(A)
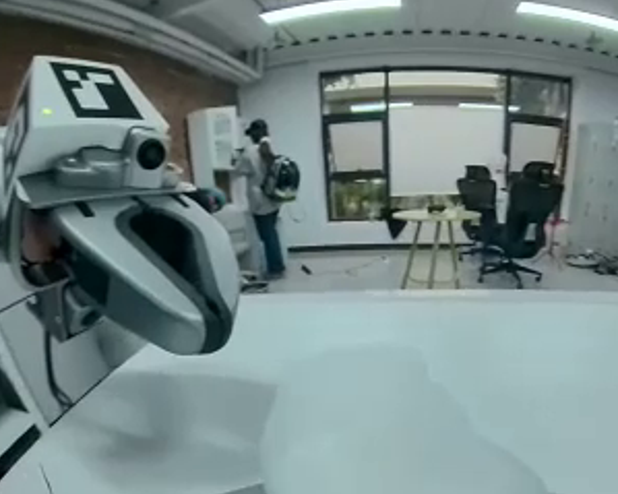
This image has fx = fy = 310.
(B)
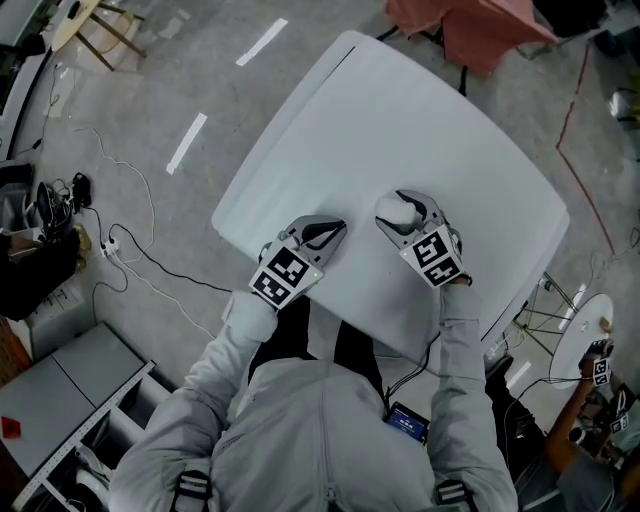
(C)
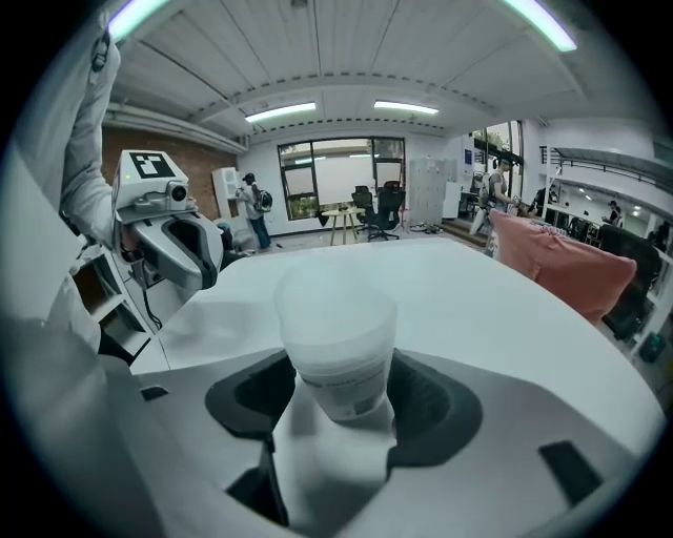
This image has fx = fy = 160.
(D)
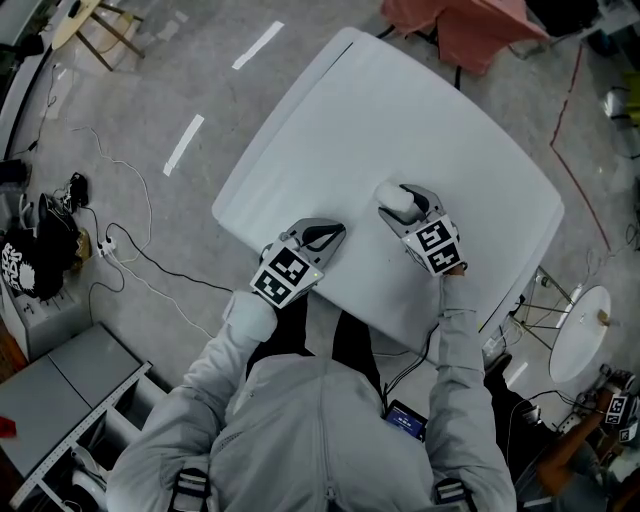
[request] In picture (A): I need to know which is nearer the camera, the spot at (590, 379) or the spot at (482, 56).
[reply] Weighing the spot at (590, 379) against the spot at (482, 56) for camera distance, the nearer is the spot at (590, 379).
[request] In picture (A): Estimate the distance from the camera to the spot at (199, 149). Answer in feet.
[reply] The spot at (199, 149) lies at roughly 13.1 ft from the camera.
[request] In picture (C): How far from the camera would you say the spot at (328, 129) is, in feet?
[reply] The spot at (328, 129) sits 11.6 ft from the camera.
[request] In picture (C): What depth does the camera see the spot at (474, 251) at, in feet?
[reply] The distance from the camera to the spot at (474, 251) is 1.0 ft.
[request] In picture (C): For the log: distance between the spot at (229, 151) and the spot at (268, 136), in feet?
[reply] The direct distance between the spot at (229, 151) and the spot at (268, 136) works out to 3.8 ft.
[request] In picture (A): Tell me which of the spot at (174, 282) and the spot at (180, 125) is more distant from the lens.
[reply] From the camera's viewpoint, the farther of the spot at (174, 282) and the spot at (180, 125) is the spot at (180, 125).
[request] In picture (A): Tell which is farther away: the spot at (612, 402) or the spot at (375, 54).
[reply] From the camera's viewpoint, the farther of the spot at (612, 402) and the spot at (375, 54) is the spot at (375, 54).
